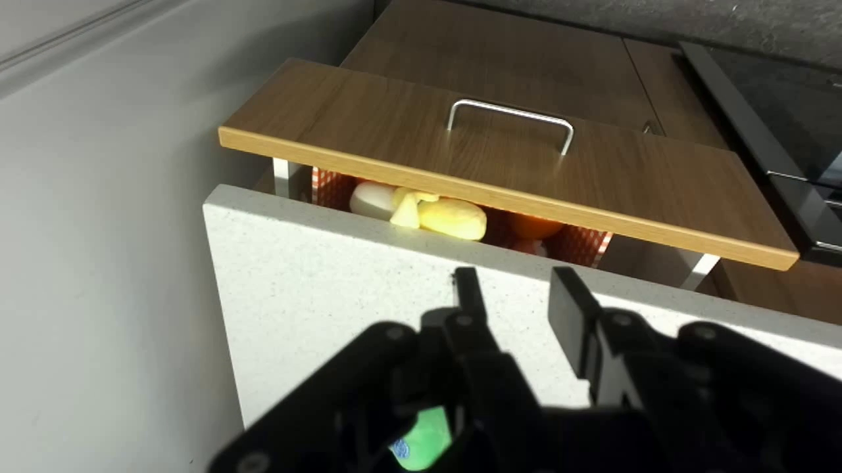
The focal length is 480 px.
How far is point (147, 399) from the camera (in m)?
0.519
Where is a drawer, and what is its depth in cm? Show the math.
Location: (659, 189)
Edge pixels: (249, 100), (772, 214)
Span in pixels = √((772 − 249)² + (214 − 100)²) = 535 px
Physical span ≈ 44.1 cm
Depth = focal length × physical span / span in pixels = 480 × 44.1 / 535 = 39.6 cm
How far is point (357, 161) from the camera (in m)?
0.368
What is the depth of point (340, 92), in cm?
43.8
